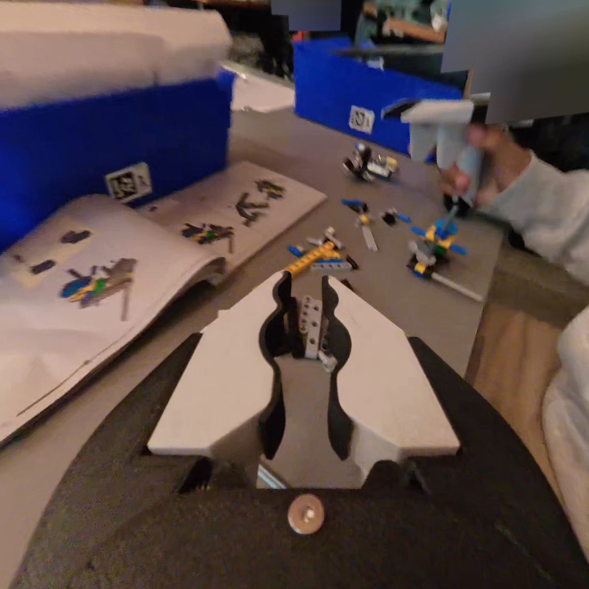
Operator: The yellow beam @ [310, 260] — depth, in cm?
Robot: Estimated at 28.0 cm.
Operator: is the blue bin @ [85, 145] behind the small model @ [369, 167] depth-wise
(yes/no)
Robot: No
Operator: Camera distance of the open instruction booklet @ [105, 276], in cm?
Robot: About 22.4 cm.
Operator: What depth does the camera see the spot at [229, 209] at, in cm?
Robot: Roughly 33.0 cm.
Operator: Does the spot at [315, 129] or the grey holed beam @ [312, 325] sit farther from the camera?
Robot: That's the spot at [315, 129].
